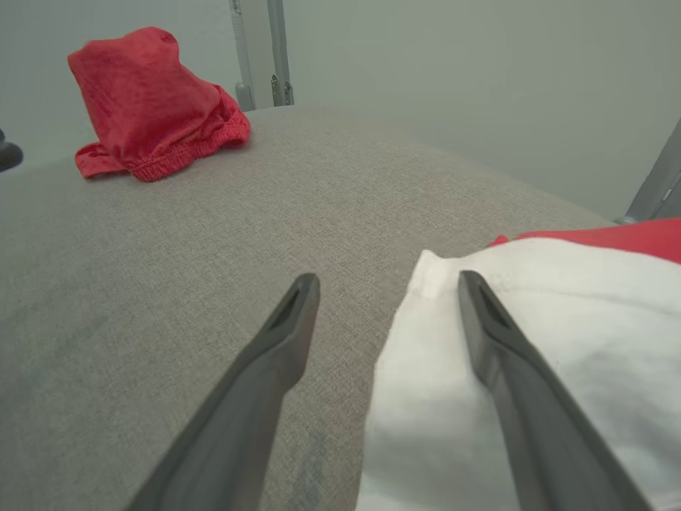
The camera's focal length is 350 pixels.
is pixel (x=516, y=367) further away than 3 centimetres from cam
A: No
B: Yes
B
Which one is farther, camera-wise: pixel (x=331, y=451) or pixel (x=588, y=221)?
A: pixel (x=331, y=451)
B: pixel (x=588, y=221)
B
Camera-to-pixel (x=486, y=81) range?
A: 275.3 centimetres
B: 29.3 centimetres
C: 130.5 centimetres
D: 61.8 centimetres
D
